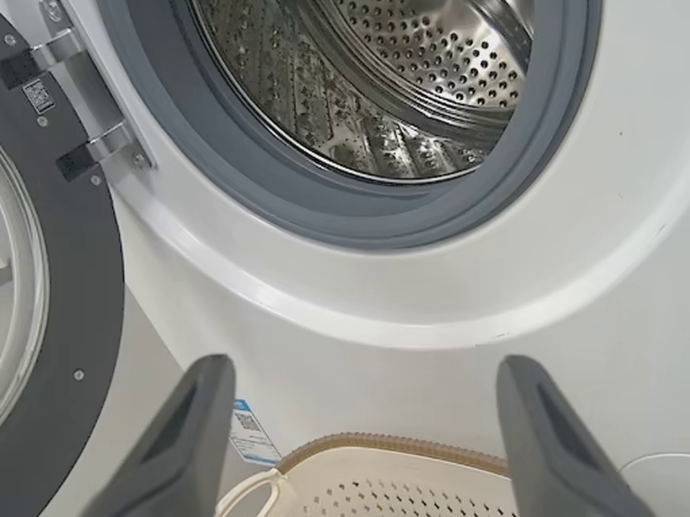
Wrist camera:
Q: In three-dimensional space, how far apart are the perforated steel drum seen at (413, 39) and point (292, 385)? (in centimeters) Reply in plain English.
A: The estimated distance from point (292, 385) to the perforated steel drum seen at (413, 39) is 34.8 cm.
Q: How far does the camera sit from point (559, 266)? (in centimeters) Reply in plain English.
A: From where the picture was taken, point (559, 266) is about 38.6 cm away.
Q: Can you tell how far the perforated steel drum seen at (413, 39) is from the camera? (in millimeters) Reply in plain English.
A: The distance from the camera to the perforated steel drum seen at (413, 39) is 639 mm.
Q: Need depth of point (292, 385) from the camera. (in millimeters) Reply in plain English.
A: The depth of point (292, 385) is 567 mm.
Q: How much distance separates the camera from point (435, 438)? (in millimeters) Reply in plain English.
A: From the viewpoint of this photo, point (435, 438) is 510 mm away.
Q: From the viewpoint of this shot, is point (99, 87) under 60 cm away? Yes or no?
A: Yes.
